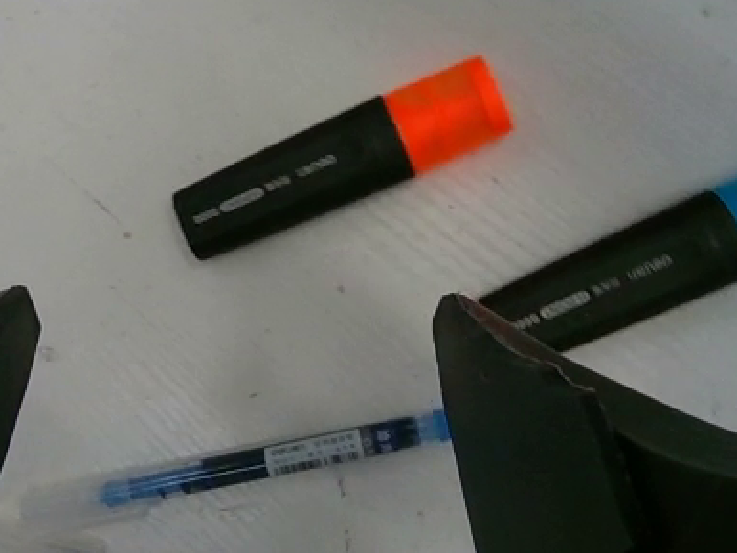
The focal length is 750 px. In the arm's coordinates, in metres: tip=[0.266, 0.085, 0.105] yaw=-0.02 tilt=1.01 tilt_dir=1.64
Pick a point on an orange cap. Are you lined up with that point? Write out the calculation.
Orange cap: at (448, 111)
Spot straight below the gripper: (286, 311)
Gap right in the picture ≈ 0.050 m
Gap up in the picture ≈ 0.059 m
Picture right, in the arm's axes = (cos(yaw), sin(yaw)) = (cos(-0.02), sin(-0.02)) = (1.000, -0.020)
Picture up, in the arm's axes = (-sin(yaw), cos(yaw)) = (0.020, 1.000)
Move = gap right × picture right + gap up × picture up = 0.050 × (1.000, -0.020) + 0.059 × (0.020, 1.000) = (0.051, 0.058) m
New position = tip + move = (0.266, 0.085) + (0.051, 0.058) = (0.317, 0.143) m
Length of the move = √(0.051² + 0.058²) = 0.077 m
Lined up (within 0.02 m)? 0.077 ≥ 0.02, so no
